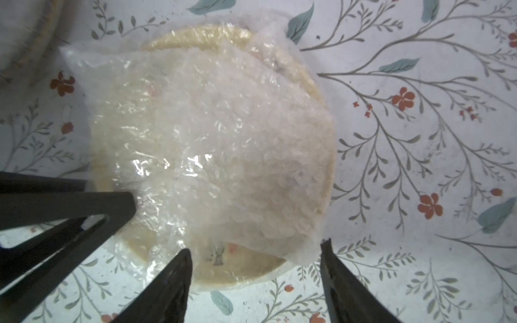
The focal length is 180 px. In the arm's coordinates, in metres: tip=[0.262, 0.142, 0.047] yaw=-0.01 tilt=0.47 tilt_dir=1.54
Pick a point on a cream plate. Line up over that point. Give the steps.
Cream plate: at (251, 272)
Where the gripper would land: (257, 238)
Offset right in the picture ≈ -0.003 m
Offset up in the picture ≈ -0.021 m
Picture right, in the arm's axes = (cos(yaw), sin(yaw)) = (cos(-0.01), sin(-0.01)) = (1.000, -0.010)
Picture up, in the arm's axes = (-sin(yaw), cos(yaw)) = (0.010, 1.000)
Move = offset right × picture right + offset up × picture up = -0.003 × (1.000, -0.010) + (-0.021) × (0.010, 1.000) = (-0.003, -0.021) m
New position = tip + move = (0.262, 0.142) + (-0.003, -0.021) = (0.259, 0.121) m
Distance to move = √((-0.003)² + (-0.021)²) = 0.021 m
Lined up already (within 0.02 m)? 0.021 ≥ 0.02, so no
